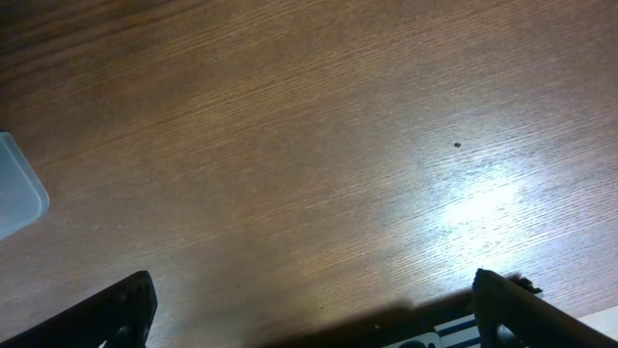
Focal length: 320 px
Operator: Would point (574, 105) be more than 20 centimeters from the camera in this shot?
Robot: yes
Operator: Is point (465, 165) more distant from the camera than 60 centimeters?
Robot: no
Operator: What depth does the camera see point (320, 215) at, in cm? Round it. Reply in plain English.
Robot: The camera is 28 centimeters from point (320, 215).
Operator: What distance separates point (145, 310) from point (161, 316), in cm? Round it. Reply in plain English.
Robot: Roughly 24 centimeters.
Operator: Next: point (321, 168) or point (145, 310), which is closer to the camera? Reply in plain English.
Robot: Point (145, 310) is in front.
Operator: Tell me if point (500, 220) is nearer to the camera than 70 centimeters.
Robot: yes
Operator: Based on this photo, what's the distance between point (320, 215) and point (465, 165), in cm? Round it. Reply in plain English.
Robot: Just about 13 centimeters.
Operator: Please report the distance between the lens and point (161, 316). Use cm. Round it. Reply in plain English.
Robot: About 29 centimeters from the camera.
